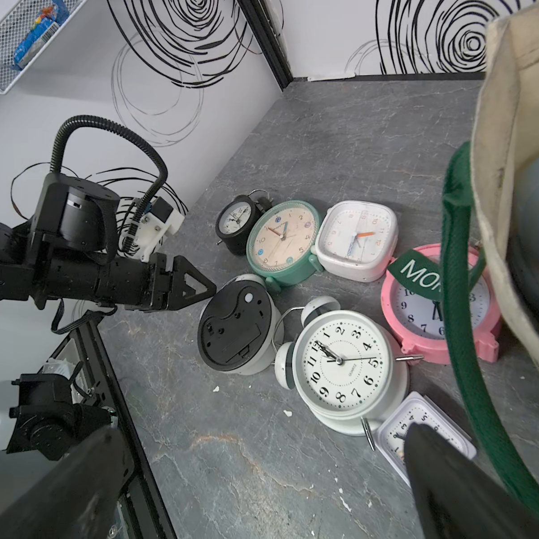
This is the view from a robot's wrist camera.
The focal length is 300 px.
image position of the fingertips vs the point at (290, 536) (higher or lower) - Higher
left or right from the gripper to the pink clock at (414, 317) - Right
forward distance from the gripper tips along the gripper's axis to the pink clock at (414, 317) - 19.3 centimeters
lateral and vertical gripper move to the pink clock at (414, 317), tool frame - Right 15.2 centimeters, down 9.1 centimeters
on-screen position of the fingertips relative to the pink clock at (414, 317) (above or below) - Below
